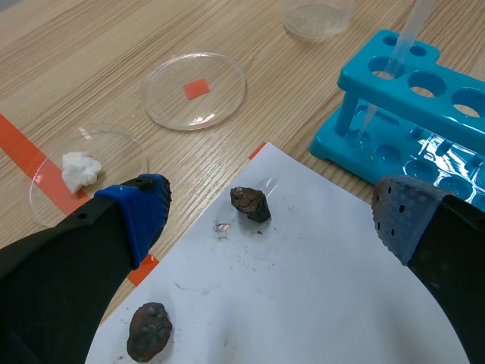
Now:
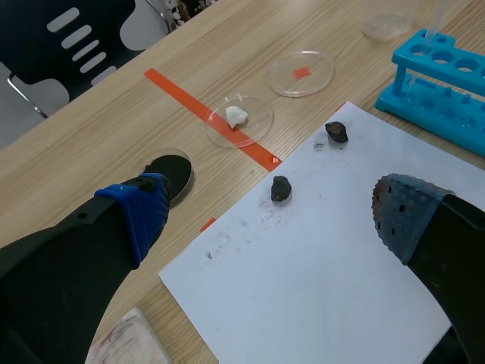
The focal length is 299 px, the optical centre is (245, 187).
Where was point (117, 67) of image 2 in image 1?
out of view
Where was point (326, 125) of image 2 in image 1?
[233, 195]
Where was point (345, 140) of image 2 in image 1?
[266, 218]
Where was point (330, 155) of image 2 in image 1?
[241, 246]
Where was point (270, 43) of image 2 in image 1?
[151, 39]
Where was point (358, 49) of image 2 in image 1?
[279, 53]
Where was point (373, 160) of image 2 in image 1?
[313, 255]
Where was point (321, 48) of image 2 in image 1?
[227, 49]
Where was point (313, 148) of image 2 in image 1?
[213, 232]
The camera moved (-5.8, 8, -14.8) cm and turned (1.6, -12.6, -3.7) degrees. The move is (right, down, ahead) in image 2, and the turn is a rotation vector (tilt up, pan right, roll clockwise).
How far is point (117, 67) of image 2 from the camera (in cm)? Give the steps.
Match in image 1: out of view, so can't triangulate
Estimated depth ≈ 111.6 cm
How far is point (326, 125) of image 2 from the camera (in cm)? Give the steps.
Match in image 1: (233, 195)
Lens distortion: small
Without the rotation = (233, 195) rotated by (-1.6, 12.6, 3.7) degrees = (299, 205)
Shift in y = 205 - 125 = 80 px
Pixels from centre = 205 - 187 = 18 px
Depth = (focal length × move down - pixels from centre × move ahead) / shift = (299 × 8 - 18 × (-14.8)) / 80 = (2392 - (-266.4)) / 80 = 2658.4 / 80 = 33.2 cm
